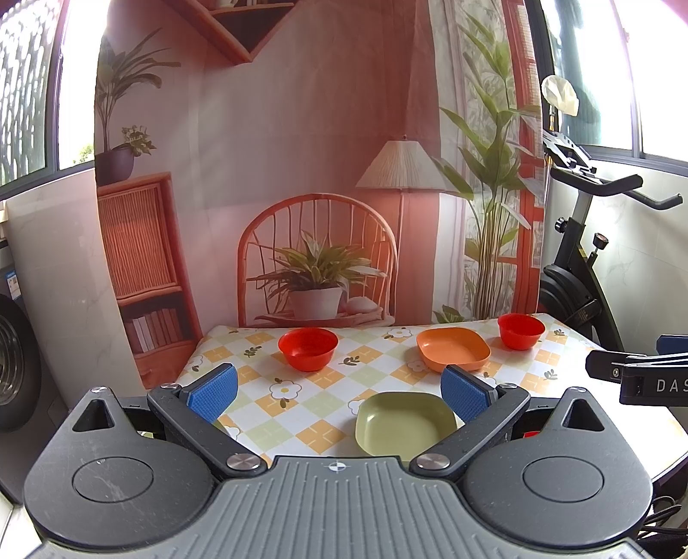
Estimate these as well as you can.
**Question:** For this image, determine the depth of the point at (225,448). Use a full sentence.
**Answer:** From the viewpoint of this photo, the point at (225,448) is 6.4 centimetres away.

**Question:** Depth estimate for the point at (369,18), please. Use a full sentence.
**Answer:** The point at (369,18) sits 58.5 centimetres from the camera.

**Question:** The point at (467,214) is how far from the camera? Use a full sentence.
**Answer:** From the lens, the point at (467,214) is about 83.1 centimetres away.

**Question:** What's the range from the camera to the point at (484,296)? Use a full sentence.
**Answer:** In camera coordinates, the point at (484,296) has a depth of 92.3 centimetres.

